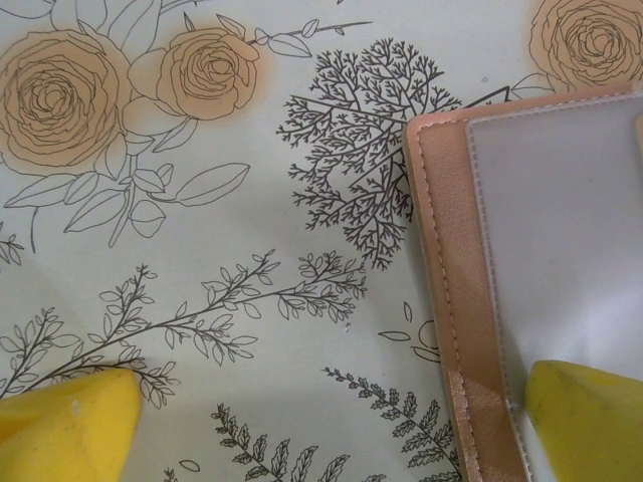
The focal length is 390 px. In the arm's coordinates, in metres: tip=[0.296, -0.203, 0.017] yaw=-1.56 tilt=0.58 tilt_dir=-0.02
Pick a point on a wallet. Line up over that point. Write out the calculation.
Wallet: at (527, 186)
Spot straight below the gripper: (332, 381)
Offset right in the picture ≈ 0.050 m
Offset up in the picture ≈ 0.047 m
Picture right, in the arm's axes = (cos(yaw), sin(yaw)) = (cos(-1.56), sin(-1.56)) = (0.011, -1.000)
Picture up, in the arm's axes = (-sin(yaw), cos(yaw)) = (1.000, 0.011)
Move = offset right × picture right + offset up × picture up = 0.050 × (0.011, -1.000) + 0.047 × (1.000, 0.011) = (0.048, -0.049) m
New position = tip + move = (0.296, -0.203) + (0.048, -0.049) = (0.344, -0.252) m
Length of the move = √(0.048² + (-0.049)²) = 0.069 m
Already lined up (within 0.02 m)? 0.069 ≥ 0.02, so no
